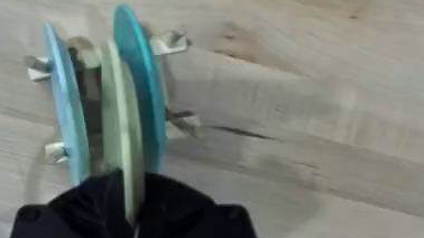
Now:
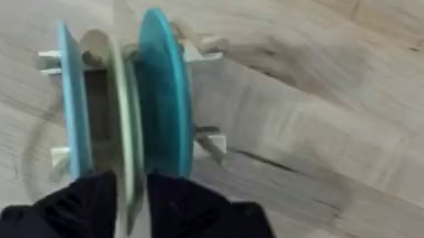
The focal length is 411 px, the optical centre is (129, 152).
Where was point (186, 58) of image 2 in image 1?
[156, 52]
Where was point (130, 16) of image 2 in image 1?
[104, 22]
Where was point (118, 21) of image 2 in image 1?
[93, 28]
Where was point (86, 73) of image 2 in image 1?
[73, 77]
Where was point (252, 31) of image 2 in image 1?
[212, 21]
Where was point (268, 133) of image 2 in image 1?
[240, 107]
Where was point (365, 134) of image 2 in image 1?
[325, 96]
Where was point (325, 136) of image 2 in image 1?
[292, 103]
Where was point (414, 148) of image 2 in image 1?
[371, 103]
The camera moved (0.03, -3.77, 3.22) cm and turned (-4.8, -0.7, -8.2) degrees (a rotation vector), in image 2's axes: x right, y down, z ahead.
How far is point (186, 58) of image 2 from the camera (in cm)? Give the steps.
In image 1: (156, 52)
Lens distortion: small
Without the rotation = (156, 52) rotated by (4.8, 0.7, 8.2) degrees = (179, 20)
Shift in y = 20 - 58 = -38 px
Pixels from centre = 20 - 152 = -132 px
Depth = (focal length × move down - pixels from centre × move ahead) / shift = (411 × (-3.77) - (-132) × 3.22) / (-38) = (-1549.47 - (-425.04)) / (-38) = -1124.43 / (-38) = 29.6 cm
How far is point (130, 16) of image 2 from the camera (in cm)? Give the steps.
In image 1: (104, 22)
Lens distortion: small
Without the rotation = (104, 22) rotated by (4.8, 0.7, 8.2) degrees = (130, -19)
Shift in y = -19 - 16 = -35 px
Pixels from centre = -19 - 152 = -171 px
Depth = (focal length × move down - pixels from centre × move ahead) / shift = (411 × (-3.77) - (-171) × 3.22) / (-35) = (-1549.47 - (-550.62)) / (-35) = -998.85 / (-35) = 28.5 cm
